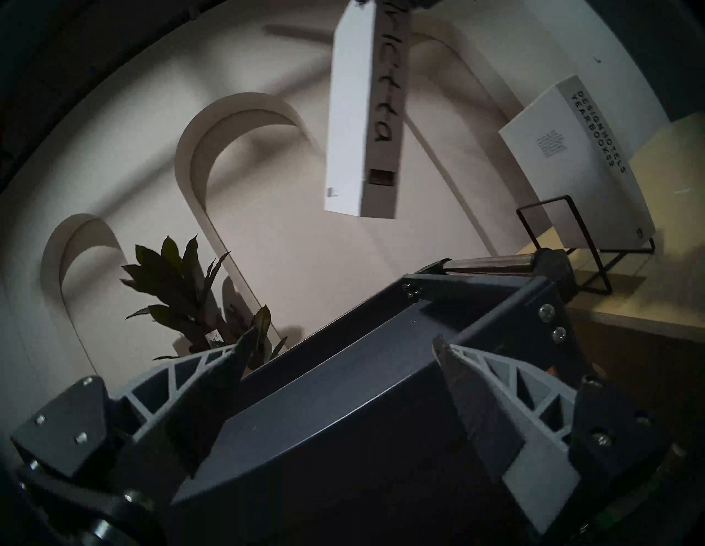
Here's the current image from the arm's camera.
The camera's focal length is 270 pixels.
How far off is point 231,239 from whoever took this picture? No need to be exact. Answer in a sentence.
Point 231,239 appears at a camera distance of 161 cm.
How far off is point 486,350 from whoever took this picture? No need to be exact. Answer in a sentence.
Point 486,350 appears at a camera distance of 17 cm.
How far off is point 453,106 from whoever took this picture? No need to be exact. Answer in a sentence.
Point 453,106 appears at a camera distance of 167 cm.
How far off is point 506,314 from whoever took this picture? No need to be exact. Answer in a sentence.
Point 506,314 appears at a camera distance of 17 cm.
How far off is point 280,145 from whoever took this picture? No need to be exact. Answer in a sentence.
Point 280,145 appears at a camera distance of 163 cm.
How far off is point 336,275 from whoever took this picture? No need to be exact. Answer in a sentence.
Point 336,275 appears at a camera distance of 162 cm.
